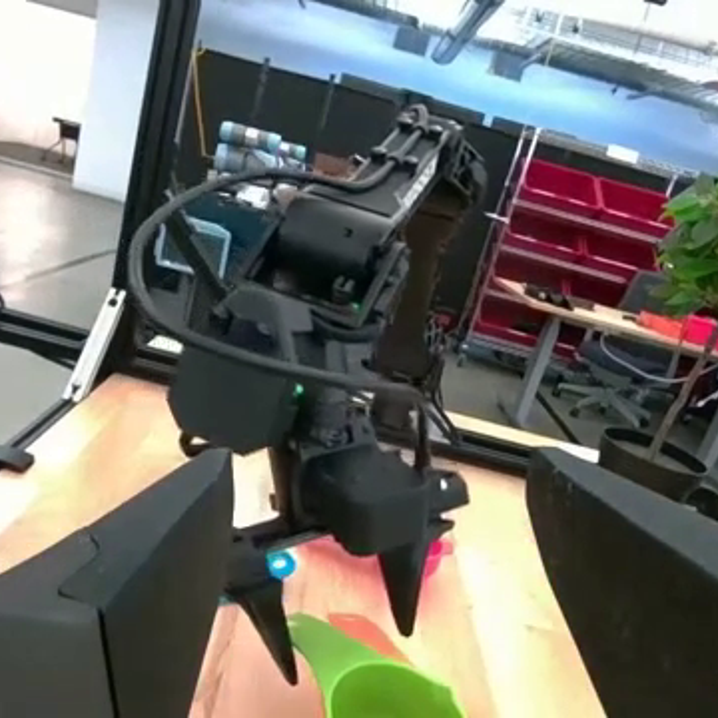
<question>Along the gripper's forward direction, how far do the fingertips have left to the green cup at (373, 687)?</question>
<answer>18.4 centimetres.</answer>
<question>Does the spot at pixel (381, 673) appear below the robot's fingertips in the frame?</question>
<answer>Yes.</answer>
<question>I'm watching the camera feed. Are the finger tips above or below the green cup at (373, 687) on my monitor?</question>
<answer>Above.</answer>
